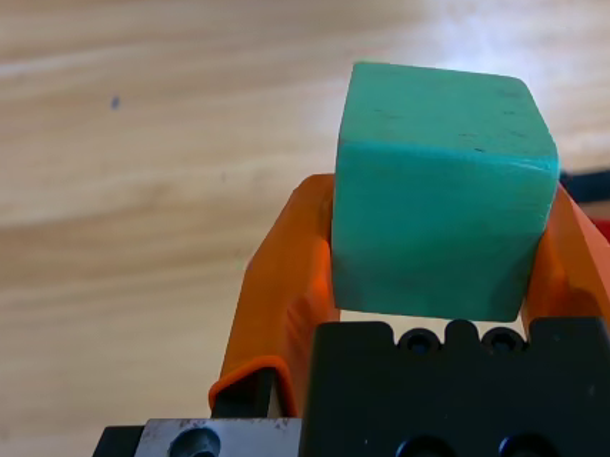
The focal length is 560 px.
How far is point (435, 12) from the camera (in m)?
0.25
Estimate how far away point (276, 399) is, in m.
0.09
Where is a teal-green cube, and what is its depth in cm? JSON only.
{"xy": [449, 156], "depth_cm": 10.3}
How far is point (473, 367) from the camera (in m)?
0.07
